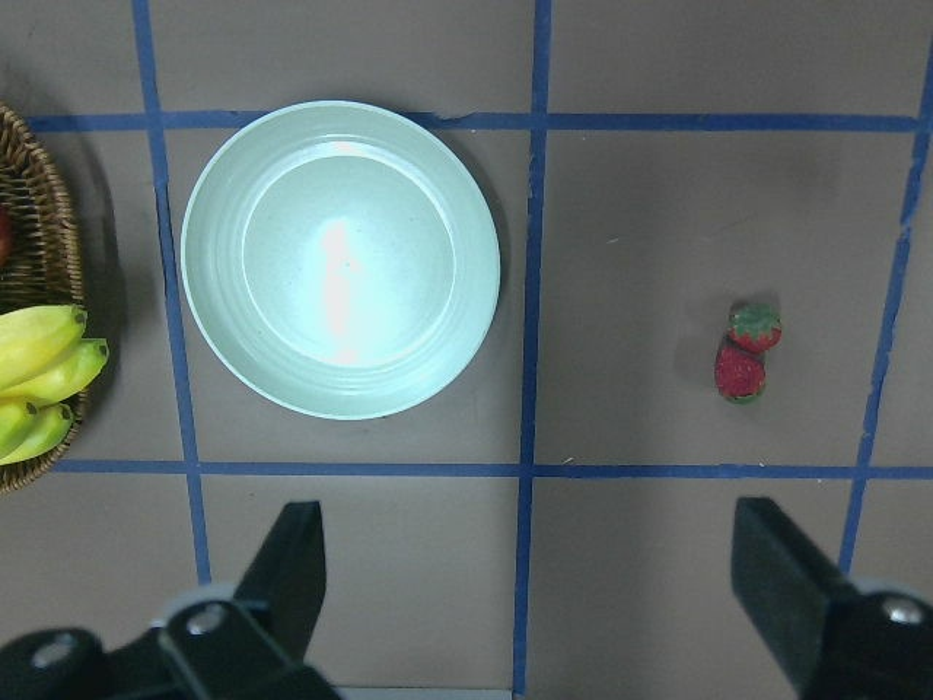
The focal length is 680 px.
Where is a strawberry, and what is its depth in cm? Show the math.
Pixel: (752, 321)
Endpoints: (729, 328), (780, 328)
Apparent span = 780 - 729 = 51 px
Actual span ~ 3.1 cm
Depth = focal length * actual span / apparent span = 680 * 3.1 / 51 = 41.3 cm
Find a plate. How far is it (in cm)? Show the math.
Pixel: (341, 244)
Endpoints: (181, 261), (499, 261)
Apparent span = 499 - 181 = 318 px
Actual span ~ 19.7 cm
Depth = focal length * actual span / apparent span = 680 * 19.7 / 318 = 42.1 cm
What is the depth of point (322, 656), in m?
0.535
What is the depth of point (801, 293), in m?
0.451
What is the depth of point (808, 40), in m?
0.406
